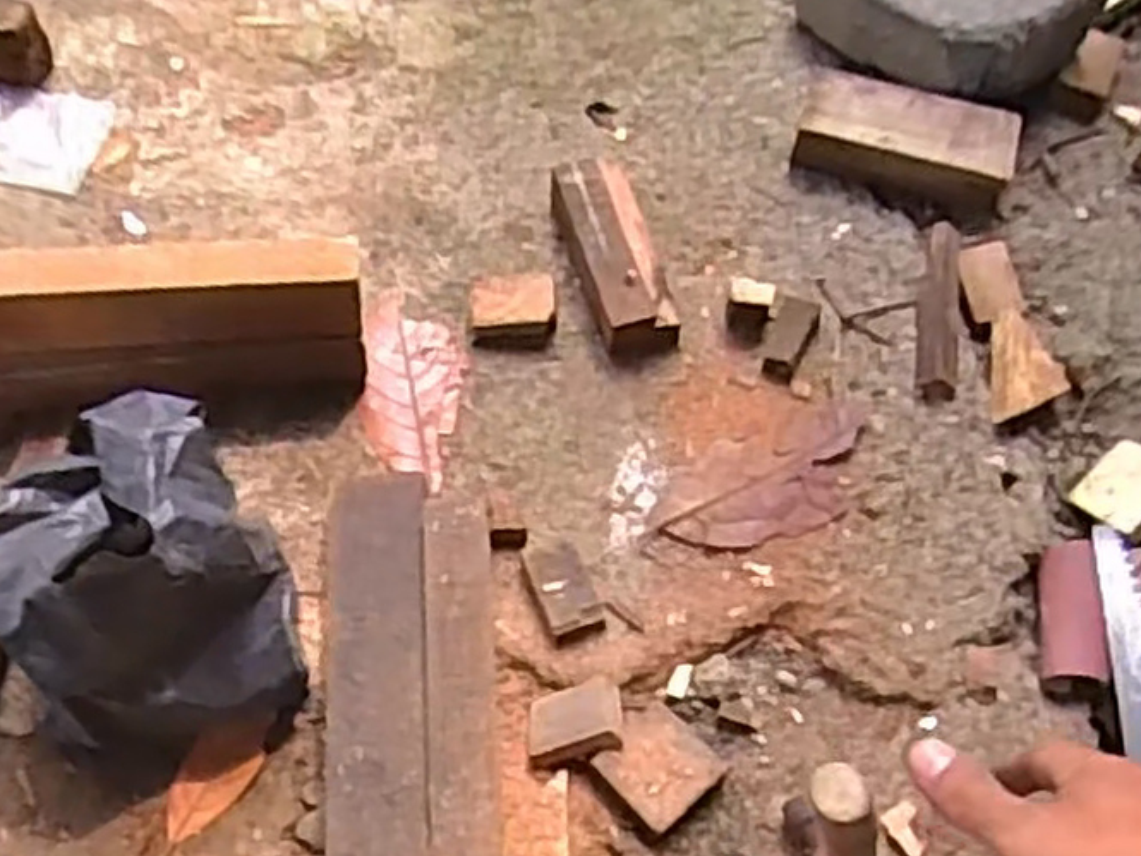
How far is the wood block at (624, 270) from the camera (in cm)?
86.9
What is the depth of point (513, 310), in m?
0.849
